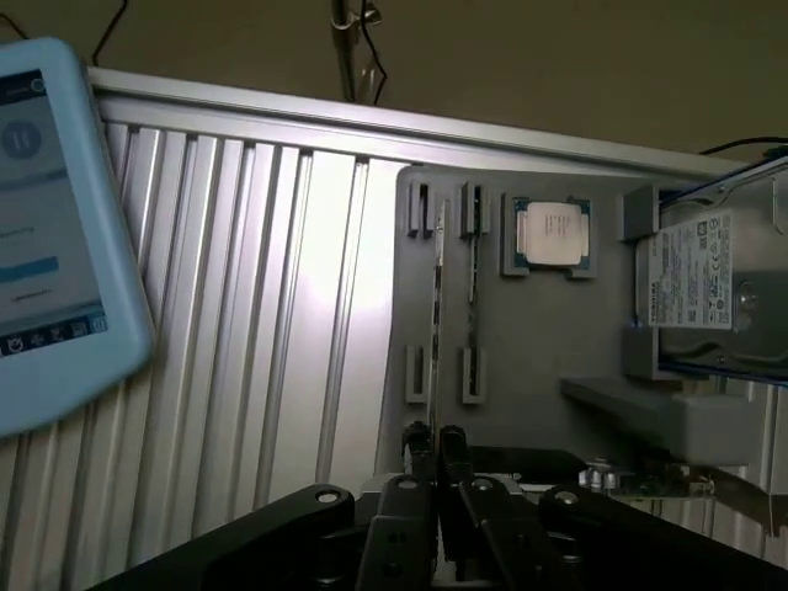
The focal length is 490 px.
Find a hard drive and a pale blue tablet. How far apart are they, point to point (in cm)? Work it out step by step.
Hard drive: pixel (702, 289), depth ≈ 26.2 cm
Pale blue tablet: pixel (49, 222), depth ≈ 28.6 cm
Difference across the image ≈ 37.6 cm
Depth difference = 28.6 − 26.2 = 2.4 cm
Total distance = √(difference across the image² + depth difference²) = √(37.6² + 2.4²) = 37.7 cm
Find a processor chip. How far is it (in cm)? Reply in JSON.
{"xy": [550, 235], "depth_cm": 32.0}
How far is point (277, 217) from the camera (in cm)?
33.1
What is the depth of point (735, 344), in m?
0.237
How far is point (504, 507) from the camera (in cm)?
9.8
